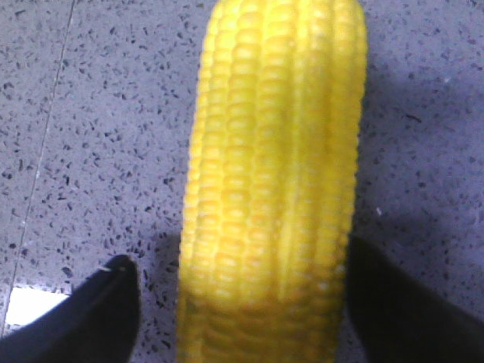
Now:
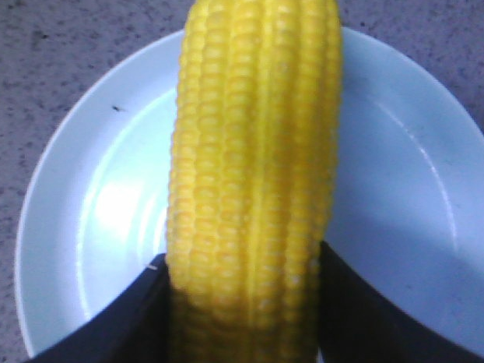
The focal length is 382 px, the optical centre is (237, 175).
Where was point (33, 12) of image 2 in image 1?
out of view
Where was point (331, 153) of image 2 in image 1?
moved
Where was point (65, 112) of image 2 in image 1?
out of view
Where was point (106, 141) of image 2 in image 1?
out of view
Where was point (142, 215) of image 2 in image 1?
out of view
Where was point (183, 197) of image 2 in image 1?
moved
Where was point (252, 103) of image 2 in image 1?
moved
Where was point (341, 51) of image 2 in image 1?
moved
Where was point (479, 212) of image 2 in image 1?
out of view
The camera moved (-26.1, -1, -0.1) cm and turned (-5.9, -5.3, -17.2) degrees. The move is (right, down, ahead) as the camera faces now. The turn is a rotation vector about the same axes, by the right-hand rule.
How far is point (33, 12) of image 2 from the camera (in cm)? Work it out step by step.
In image 1: out of view, so can't triangulate
Depth by eye ≈ 17.5 cm
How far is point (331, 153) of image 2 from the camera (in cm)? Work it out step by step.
In image 1: it moved, so can't triangulate
Depth by eye ≈ 10.6 cm
